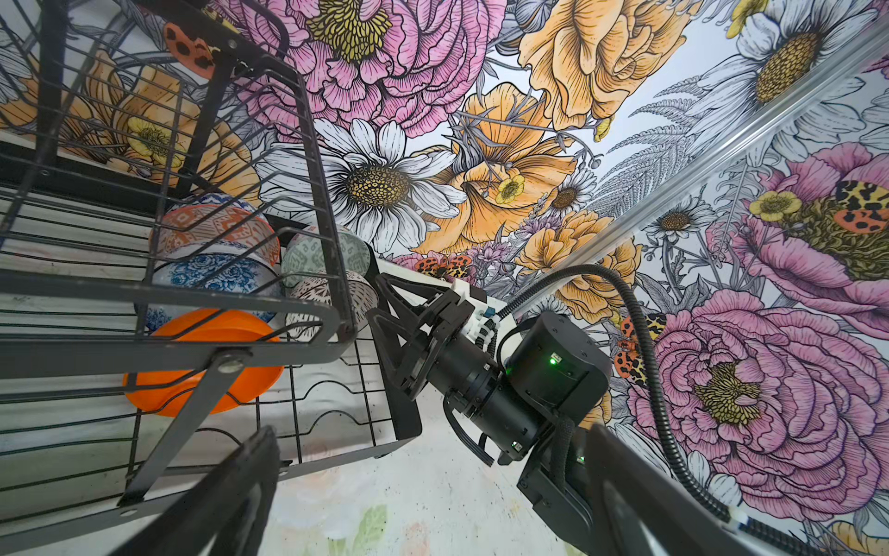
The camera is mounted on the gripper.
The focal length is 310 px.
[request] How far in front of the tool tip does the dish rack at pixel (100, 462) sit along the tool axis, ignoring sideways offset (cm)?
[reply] 8.3
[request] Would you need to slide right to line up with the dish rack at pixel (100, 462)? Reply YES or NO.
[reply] NO
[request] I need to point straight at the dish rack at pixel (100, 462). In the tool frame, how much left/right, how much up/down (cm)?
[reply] left by 24.7, down by 13.5
